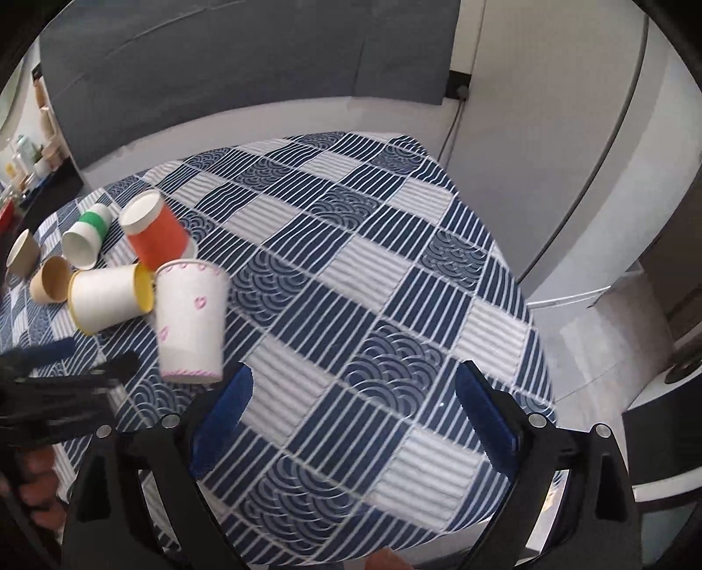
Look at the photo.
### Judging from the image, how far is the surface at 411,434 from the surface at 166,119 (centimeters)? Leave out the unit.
82.6

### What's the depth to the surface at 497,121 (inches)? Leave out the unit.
18.4

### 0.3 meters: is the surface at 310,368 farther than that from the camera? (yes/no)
No

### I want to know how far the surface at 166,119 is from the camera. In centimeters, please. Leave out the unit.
47.2

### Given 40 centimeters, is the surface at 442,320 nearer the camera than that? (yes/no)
Yes

